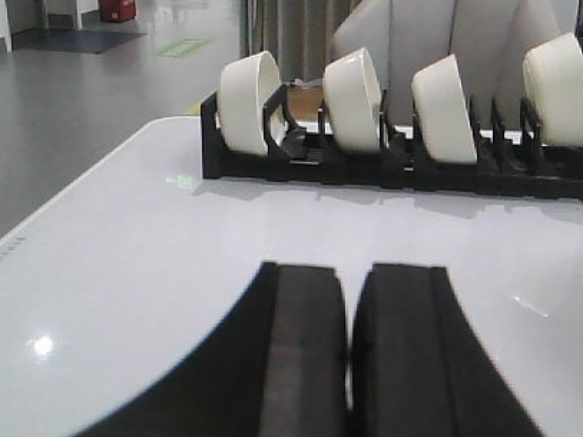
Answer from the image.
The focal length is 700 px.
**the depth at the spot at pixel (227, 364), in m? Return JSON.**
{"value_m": 0.089}

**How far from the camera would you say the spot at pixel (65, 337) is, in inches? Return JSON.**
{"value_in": 19.1}

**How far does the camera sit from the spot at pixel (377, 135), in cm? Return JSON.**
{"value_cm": 70.1}

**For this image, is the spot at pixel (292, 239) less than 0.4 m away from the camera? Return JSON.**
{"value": false}

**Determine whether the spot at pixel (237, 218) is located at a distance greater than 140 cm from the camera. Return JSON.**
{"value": false}

